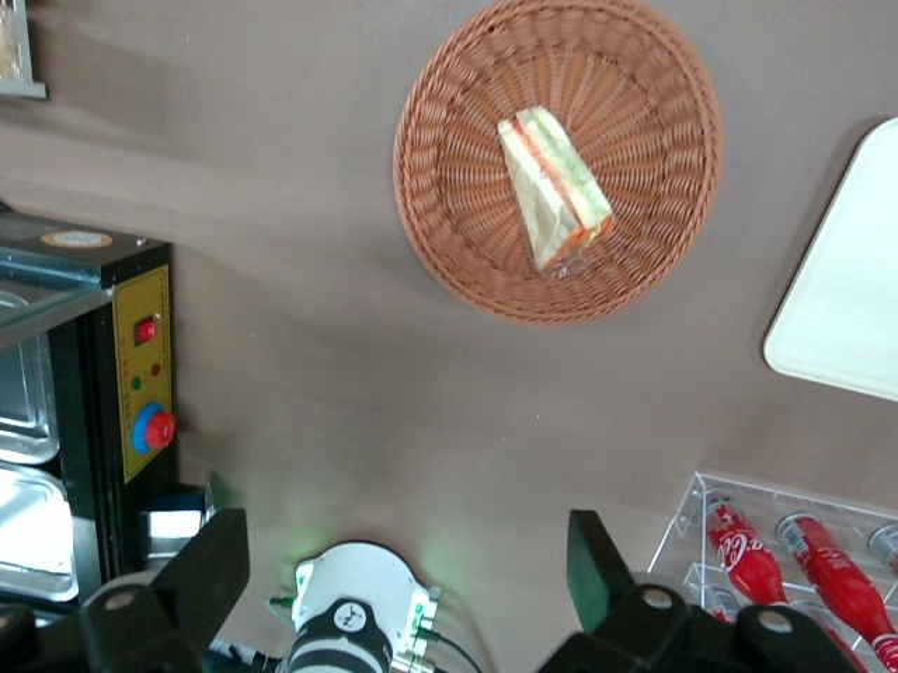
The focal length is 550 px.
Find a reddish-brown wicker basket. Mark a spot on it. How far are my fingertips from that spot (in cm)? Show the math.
Where the fingertips would meet: pixel (412, 518), depth ≈ 16.3 cm
Reddish-brown wicker basket: pixel (449, 239), depth ≈ 55.2 cm
Ahead = object depth − fingertip depth = 55.2 − 16.3 = 38.9 cm
Right of the fingertips ≈ 0.9 cm
Down from the fingertips ≈ -15.9 cm
Distance = √(ahead² + right² + down²) = √(38.9² + 0.9² + (-15.9)²) = 42.0 cm
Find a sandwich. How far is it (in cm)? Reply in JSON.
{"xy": [553, 189], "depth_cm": 44.8}
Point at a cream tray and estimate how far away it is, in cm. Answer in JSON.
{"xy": [842, 310], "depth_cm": 56.1}
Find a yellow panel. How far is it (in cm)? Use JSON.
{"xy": [126, 365], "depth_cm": 55.8}
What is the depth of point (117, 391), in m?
0.55
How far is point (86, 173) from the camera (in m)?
0.58
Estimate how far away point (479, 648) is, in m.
0.80
